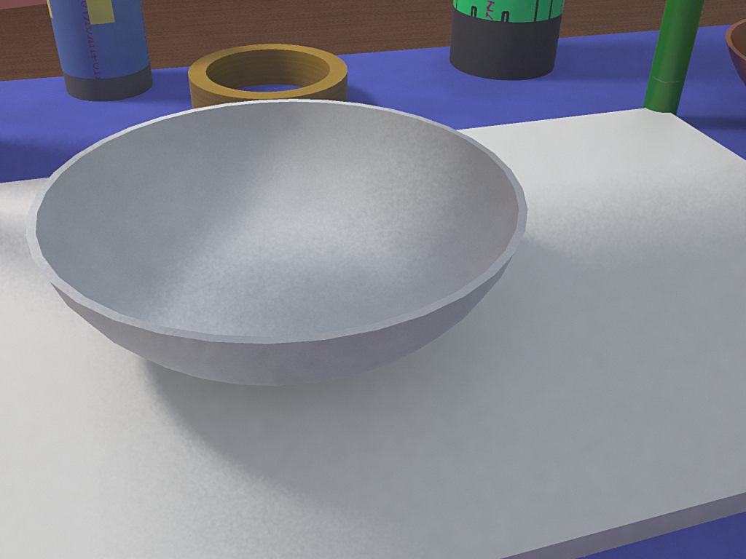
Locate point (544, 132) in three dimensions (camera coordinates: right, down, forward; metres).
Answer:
(0.098, -0.084, 0.442)

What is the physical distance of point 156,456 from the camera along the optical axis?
0.237m

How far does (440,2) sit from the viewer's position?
290.0cm

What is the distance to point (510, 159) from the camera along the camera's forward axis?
0.412 metres

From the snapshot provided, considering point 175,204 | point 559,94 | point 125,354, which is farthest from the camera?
point 559,94

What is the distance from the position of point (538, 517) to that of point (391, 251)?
0.441ft

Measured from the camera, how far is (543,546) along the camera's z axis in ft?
0.699

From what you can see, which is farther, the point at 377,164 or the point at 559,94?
the point at 559,94

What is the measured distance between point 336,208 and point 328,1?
9.010 feet

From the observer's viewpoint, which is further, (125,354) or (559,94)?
(559,94)

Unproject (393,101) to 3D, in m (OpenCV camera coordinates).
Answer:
(0.013, -0.115, 0.502)

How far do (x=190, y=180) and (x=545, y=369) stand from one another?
16.7 cm

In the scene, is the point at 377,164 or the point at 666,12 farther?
the point at 666,12

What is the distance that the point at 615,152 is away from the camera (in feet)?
1.381

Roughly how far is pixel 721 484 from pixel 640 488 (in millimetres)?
25

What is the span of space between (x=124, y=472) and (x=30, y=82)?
377mm

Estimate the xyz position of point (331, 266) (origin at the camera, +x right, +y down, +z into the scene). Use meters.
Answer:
(-0.017, -0.006, 0.318)

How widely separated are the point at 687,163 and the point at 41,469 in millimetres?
341

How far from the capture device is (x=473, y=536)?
215 millimetres

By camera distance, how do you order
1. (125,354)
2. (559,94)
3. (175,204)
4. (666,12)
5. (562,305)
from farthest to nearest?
(559,94)
(666,12)
(175,204)
(562,305)
(125,354)

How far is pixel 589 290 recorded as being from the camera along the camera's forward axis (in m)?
0.313

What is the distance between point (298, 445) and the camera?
24.2 centimetres

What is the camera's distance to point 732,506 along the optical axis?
232 millimetres
